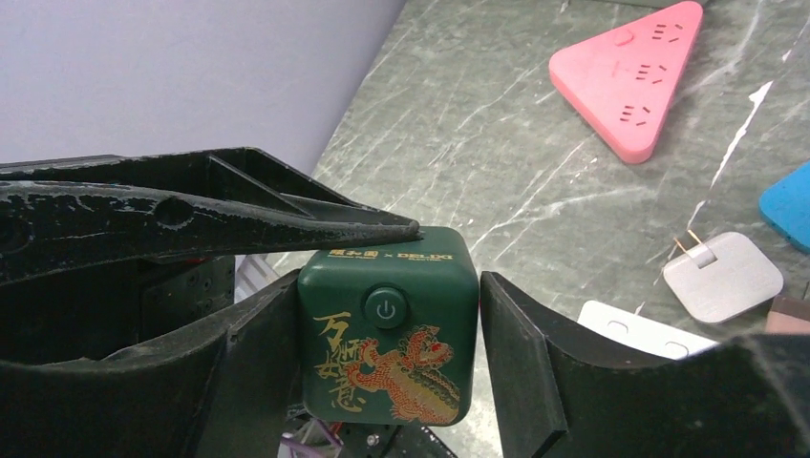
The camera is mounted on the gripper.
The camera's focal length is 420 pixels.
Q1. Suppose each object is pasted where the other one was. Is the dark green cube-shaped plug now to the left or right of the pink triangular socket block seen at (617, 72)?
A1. right

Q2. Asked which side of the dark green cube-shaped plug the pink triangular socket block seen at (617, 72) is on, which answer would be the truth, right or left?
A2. right

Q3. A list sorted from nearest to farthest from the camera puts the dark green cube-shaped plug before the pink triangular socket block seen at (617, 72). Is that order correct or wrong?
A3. correct

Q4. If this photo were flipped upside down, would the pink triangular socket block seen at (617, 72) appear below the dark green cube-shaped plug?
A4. yes

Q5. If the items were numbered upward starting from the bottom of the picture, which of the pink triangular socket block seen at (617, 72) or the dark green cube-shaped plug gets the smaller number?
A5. the dark green cube-shaped plug

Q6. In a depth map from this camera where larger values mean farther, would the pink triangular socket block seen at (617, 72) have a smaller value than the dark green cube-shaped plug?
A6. no

